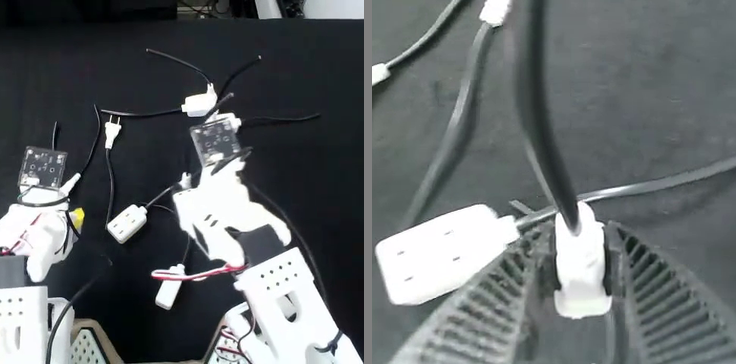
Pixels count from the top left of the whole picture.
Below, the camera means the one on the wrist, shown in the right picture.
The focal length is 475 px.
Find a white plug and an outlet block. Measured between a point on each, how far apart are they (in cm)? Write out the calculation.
White plug: at (580, 267), depth ≈ 11.9 cm
Outlet block: at (443, 253), depth ≈ 19.9 cm
Difference in the image plane ≈ 6.3 cm
Depth difference = 19.9 - 11.9 = 8.0 cm
Distance = sqrt(difference in the image plane^2 + depth difference^2) = sqrt(6.3^2 + 8.0^2) = 10.2 cm
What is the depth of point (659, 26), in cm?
24.3
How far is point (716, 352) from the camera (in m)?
0.086
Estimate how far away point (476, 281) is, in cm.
10.2
